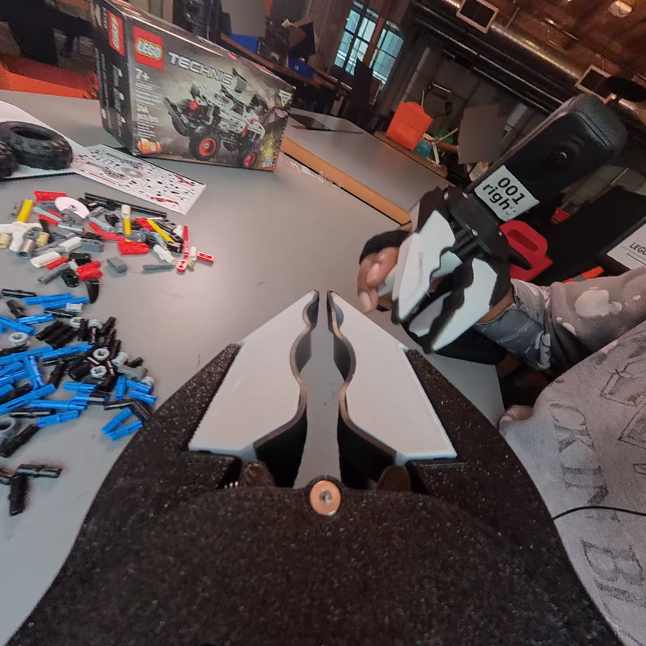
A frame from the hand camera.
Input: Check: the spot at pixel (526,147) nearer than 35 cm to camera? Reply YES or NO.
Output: YES
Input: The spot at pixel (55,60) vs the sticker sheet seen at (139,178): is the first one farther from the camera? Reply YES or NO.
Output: YES
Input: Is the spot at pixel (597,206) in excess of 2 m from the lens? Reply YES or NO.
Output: NO
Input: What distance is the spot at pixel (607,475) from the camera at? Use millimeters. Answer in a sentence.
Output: The range from the camera to the spot at pixel (607,475) is 211 mm.
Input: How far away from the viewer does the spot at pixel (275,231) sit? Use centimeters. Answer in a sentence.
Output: The camera sees the spot at pixel (275,231) at a depth of 39.7 cm.
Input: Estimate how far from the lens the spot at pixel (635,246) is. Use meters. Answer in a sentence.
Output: From the lens, the spot at pixel (635,246) is about 0.603 m away.
